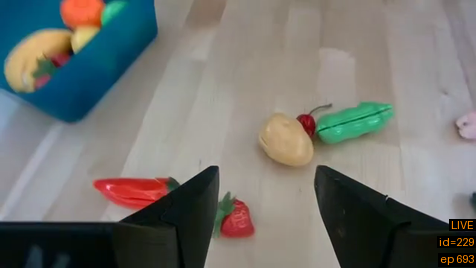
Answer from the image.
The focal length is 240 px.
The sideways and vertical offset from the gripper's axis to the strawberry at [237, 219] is 1.2 centimetres left and 7.4 centimetres down.
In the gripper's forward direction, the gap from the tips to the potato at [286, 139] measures 11.1 centimetres.
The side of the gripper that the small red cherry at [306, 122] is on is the right.
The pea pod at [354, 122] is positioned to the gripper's right.
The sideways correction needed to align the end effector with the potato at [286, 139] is 3.2 centimetres right.
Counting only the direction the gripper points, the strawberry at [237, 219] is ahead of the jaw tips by 6.4 centimetres.
